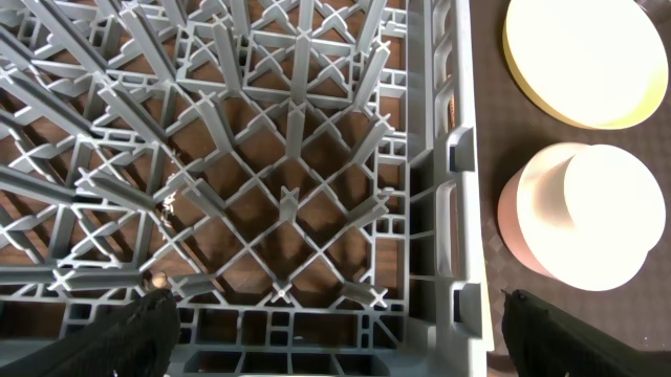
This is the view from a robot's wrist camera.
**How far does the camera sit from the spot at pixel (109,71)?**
275 millimetres.

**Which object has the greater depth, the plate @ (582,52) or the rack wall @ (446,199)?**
The plate.

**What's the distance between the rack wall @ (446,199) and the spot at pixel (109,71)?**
283 millimetres.

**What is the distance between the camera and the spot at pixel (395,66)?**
321 millimetres.

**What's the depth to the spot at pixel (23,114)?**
258 millimetres.

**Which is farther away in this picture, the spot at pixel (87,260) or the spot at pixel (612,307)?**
The spot at pixel (612,307).

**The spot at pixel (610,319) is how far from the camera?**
302 millimetres.

